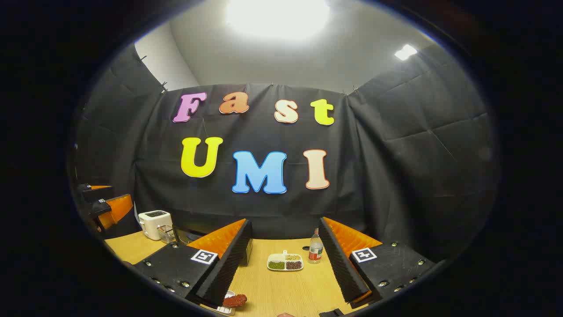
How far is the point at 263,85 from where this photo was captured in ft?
3.508

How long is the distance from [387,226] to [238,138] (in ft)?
3.811

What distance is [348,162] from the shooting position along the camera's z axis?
37.14 inches

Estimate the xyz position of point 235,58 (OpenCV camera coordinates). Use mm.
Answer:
(-850, -2057, 1765)

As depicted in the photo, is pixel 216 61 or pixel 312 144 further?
pixel 216 61

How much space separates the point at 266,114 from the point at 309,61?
173.3cm

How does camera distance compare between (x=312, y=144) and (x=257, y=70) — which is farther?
(x=257, y=70)

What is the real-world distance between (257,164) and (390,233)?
98.6cm

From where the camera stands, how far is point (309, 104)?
3.538 ft

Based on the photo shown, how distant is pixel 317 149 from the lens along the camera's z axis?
951mm

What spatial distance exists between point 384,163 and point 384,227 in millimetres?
465

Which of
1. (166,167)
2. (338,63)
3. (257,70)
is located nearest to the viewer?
(166,167)

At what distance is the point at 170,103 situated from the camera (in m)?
0.894

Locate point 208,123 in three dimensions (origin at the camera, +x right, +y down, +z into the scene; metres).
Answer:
(-0.552, -0.314, 0.919)

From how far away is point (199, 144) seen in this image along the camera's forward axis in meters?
0.874

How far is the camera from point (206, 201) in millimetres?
793

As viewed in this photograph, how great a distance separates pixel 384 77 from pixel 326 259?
4.763 feet

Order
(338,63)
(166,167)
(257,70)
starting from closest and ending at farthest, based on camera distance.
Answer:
(166,167) → (338,63) → (257,70)

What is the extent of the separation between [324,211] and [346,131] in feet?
2.333

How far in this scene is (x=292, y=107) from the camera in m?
1.032

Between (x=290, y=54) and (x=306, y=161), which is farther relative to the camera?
(x=290, y=54)

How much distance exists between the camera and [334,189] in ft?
2.875

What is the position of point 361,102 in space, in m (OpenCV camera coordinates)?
(0.683, -0.575, 0.997)
